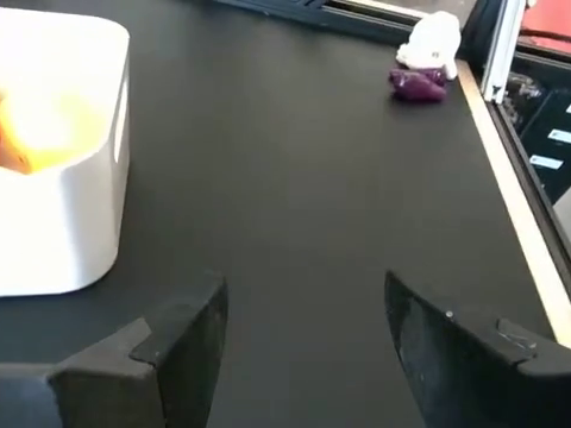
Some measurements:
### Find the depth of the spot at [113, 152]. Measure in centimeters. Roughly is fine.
About 16 cm from the camera.

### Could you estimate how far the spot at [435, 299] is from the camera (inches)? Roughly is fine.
Looks like 3 in.

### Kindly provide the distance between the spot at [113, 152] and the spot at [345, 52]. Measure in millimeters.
Around 365 mm, point to point.

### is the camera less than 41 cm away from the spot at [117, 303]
yes

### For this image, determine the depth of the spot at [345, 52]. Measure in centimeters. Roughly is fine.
Depth: 45 cm.

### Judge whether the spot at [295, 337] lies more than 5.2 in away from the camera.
yes

